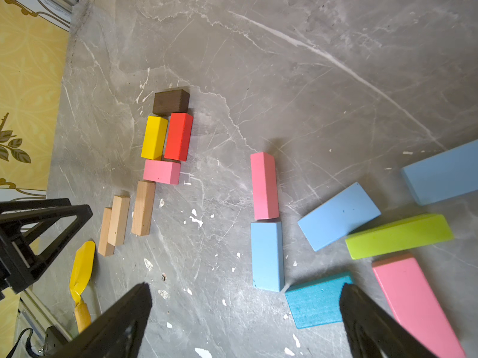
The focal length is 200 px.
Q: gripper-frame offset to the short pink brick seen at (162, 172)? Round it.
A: 11 cm to the left / 3 cm down / 20 cm forward.
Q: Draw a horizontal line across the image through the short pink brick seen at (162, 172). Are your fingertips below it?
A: Yes.
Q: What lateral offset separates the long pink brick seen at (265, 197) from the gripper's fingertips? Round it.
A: 2 cm to the right.
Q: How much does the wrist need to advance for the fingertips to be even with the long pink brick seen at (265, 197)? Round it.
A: 10 cm.
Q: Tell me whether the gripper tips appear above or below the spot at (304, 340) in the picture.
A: Above.
